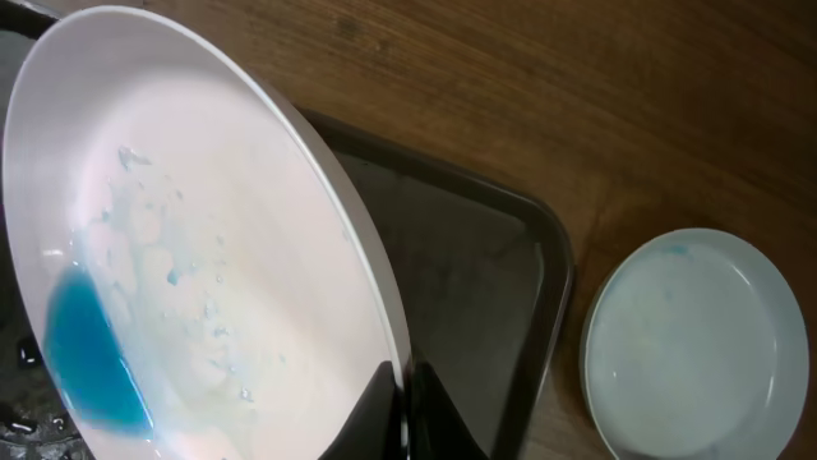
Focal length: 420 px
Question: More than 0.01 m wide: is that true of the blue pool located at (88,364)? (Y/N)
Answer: Y

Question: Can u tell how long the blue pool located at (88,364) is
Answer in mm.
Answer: 59 mm

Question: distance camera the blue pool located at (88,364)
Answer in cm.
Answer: 15.5 cm

